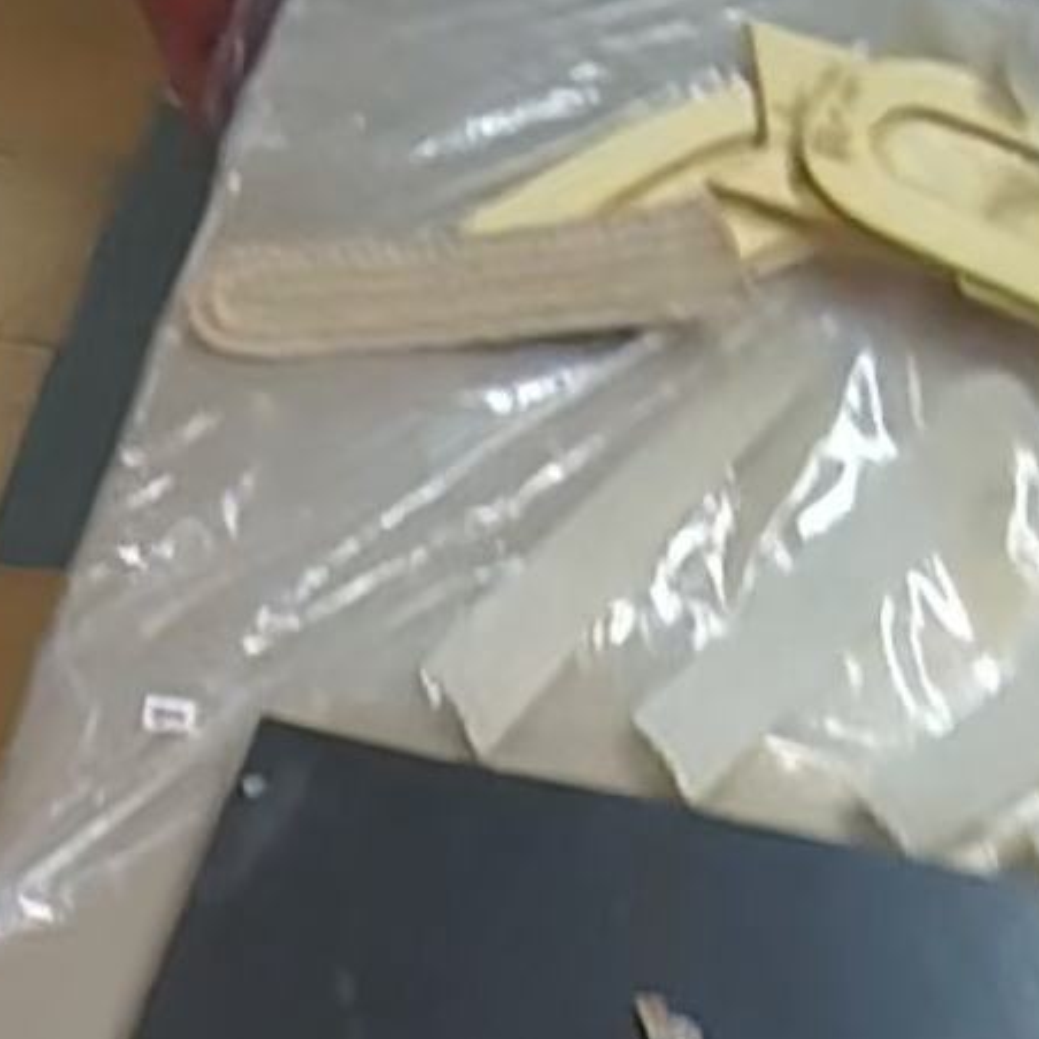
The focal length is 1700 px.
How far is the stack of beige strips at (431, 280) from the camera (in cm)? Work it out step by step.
Edges: (184, 316), (741, 259)
Physical size ≈ 15.0 cm
Size in pixels = √((741 - 184)² + (316 - 259)²) = 560 px
Distance from the camera = focal length · physical size / size in pixels = 1700 · 15.0 / 560 = 45.5 cm
